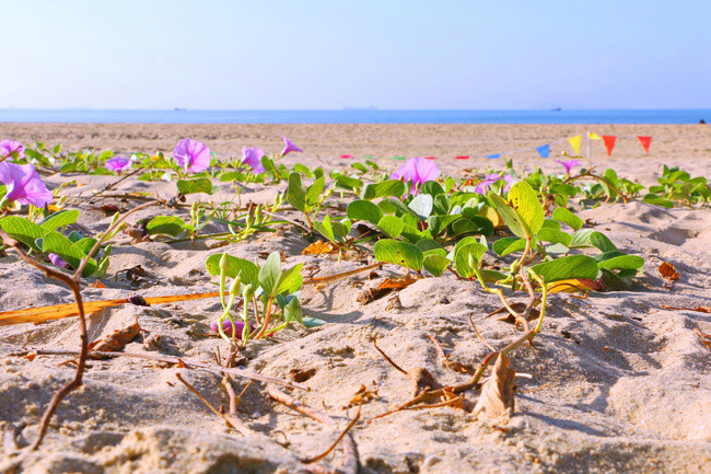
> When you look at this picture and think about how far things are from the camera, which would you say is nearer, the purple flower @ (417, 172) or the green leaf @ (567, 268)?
Should be the green leaf.
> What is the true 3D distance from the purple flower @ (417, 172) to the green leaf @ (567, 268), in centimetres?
It's about 39 centimetres.
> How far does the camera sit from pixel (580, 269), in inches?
It's roughly 33 inches from the lens.
